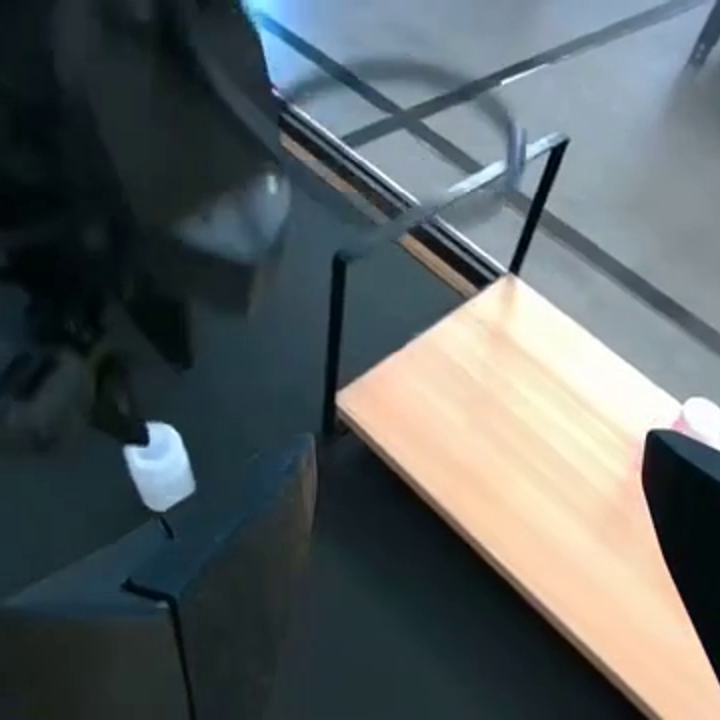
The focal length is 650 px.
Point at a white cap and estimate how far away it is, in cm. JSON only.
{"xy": [161, 469], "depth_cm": 38.2}
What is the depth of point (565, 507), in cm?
42.2
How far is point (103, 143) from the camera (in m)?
0.170
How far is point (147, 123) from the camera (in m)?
0.177
